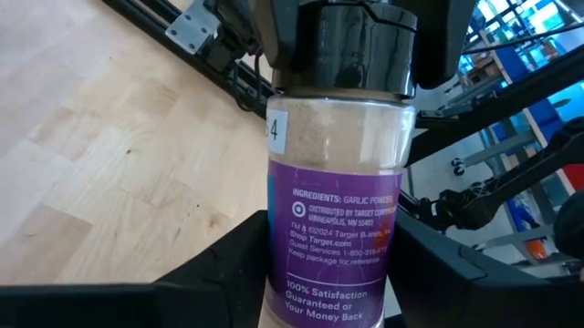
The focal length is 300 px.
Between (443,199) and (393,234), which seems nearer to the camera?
(393,234)

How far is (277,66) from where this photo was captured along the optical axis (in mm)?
80

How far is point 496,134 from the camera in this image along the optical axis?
12.237ft

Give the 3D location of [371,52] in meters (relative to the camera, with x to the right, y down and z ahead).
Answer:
(0.019, -0.028, 0.073)

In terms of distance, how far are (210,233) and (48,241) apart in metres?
0.158

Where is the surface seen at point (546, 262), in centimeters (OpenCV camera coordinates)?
(236.3, 90.1, 274.8)

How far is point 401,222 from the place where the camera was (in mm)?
90

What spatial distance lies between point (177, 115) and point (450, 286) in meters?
0.411

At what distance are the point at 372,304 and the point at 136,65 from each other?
43.3 cm

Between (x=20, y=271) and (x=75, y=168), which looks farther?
(x=75, y=168)

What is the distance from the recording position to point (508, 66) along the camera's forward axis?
372.7 centimetres

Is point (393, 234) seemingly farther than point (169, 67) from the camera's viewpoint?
No

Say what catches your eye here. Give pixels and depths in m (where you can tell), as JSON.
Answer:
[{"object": "clear spice jar", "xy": [337, 182]}, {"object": "cap", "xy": [339, 46], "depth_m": 0.073}]

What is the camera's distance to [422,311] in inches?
2.98

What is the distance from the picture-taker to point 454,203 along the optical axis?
67.4 cm

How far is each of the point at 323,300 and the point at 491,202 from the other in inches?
27.59

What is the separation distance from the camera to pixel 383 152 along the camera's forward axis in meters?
0.077

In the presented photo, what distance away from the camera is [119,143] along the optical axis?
0.341 m
